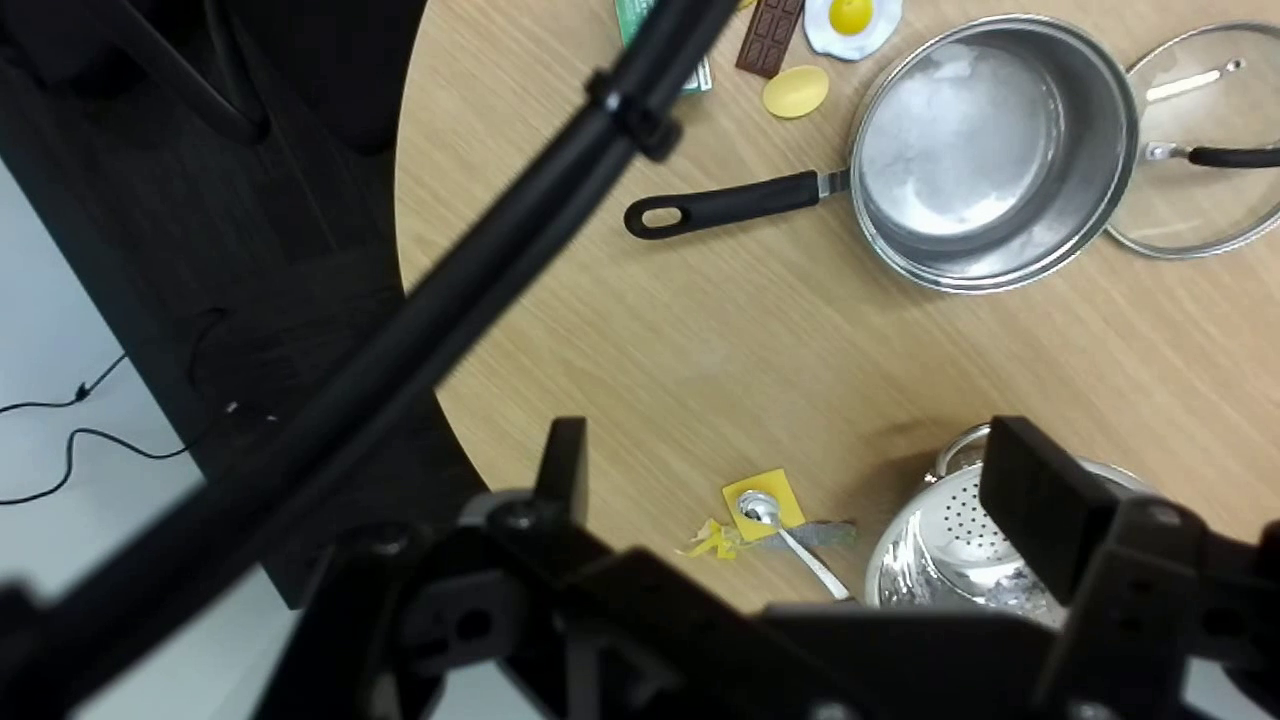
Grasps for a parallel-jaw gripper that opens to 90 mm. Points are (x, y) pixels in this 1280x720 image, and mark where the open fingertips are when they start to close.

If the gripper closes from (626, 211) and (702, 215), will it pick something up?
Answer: No

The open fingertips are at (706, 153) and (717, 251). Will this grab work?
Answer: Yes

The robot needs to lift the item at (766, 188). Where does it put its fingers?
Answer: [[716, 169], [728, 233]]

